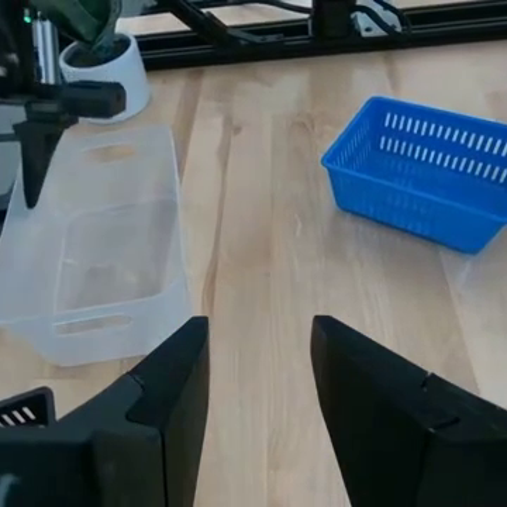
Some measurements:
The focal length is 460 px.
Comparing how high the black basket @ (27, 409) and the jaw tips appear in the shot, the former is lower.
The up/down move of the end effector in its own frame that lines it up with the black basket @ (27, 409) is 14.0 cm down.
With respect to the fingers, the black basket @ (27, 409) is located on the left.
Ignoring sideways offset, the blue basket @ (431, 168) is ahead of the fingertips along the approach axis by 34.0 cm.
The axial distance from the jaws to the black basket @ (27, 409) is 14.4 cm.
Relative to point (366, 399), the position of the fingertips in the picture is higher.
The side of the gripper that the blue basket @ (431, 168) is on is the right.
